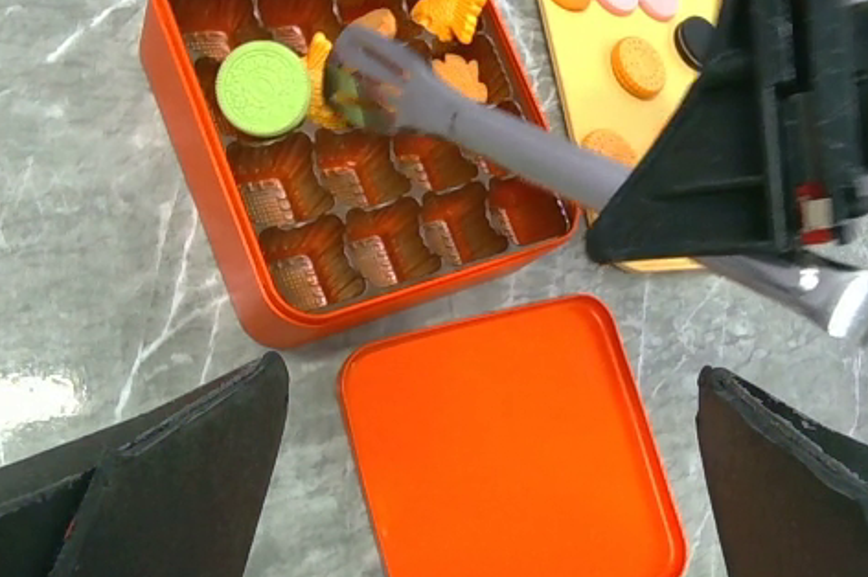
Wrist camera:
- If someone wants the gripper to back off from the green cookie, which way, left or right, should they move it in the camera's view? Return JSON.
- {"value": "right"}
- To grab the green cookie, should the gripper move toward the right or left side of the image? Return JSON.
- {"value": "left"}
- After turning the picture upside down, would the green cookie end up nearer the bottom edge than the flat lid? Return JSON.
- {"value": "yes"}
- Turning the camera which way, left or right, would succeed in moving the orange-red gridded box at (181, 124) toward the centre of the frame? Return JSON.
- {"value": "left"}
- The orange-red gridded box at (181, 124) would vanish from the frame earliest under a pan in which direction, left or right? Return JSON.
- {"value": "right"}
